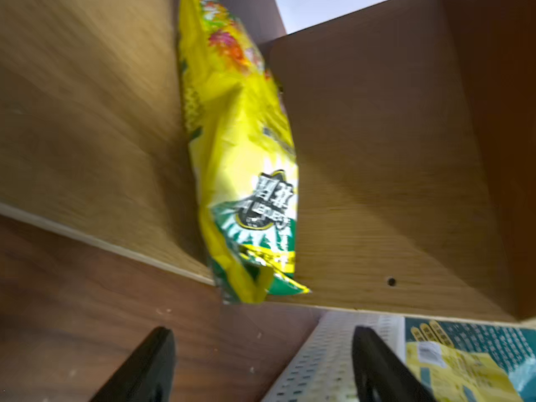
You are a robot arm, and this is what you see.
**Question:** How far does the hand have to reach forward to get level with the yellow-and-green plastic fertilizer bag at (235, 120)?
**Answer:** 0.061 m

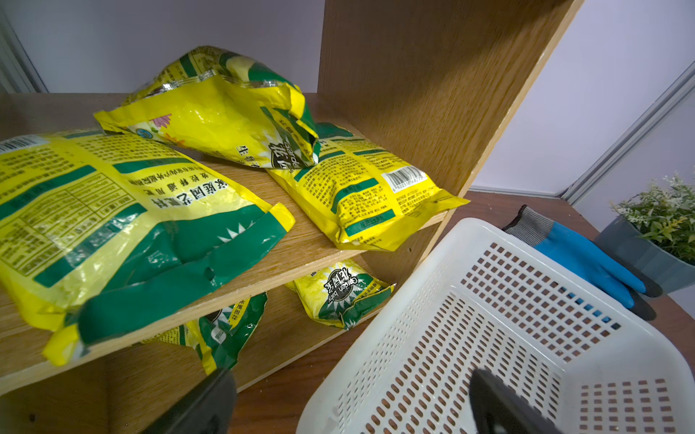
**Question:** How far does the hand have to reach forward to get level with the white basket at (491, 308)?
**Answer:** 0.210 m

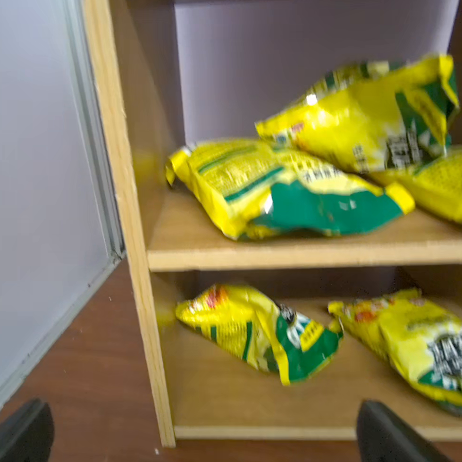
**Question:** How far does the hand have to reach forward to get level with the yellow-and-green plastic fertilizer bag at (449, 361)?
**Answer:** 0.110 m

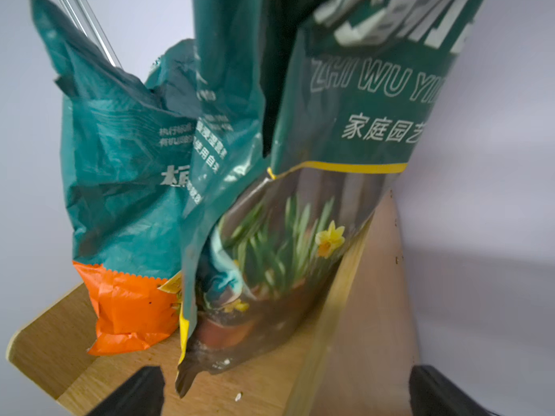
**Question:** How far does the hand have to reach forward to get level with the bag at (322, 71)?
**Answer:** 0.035 m

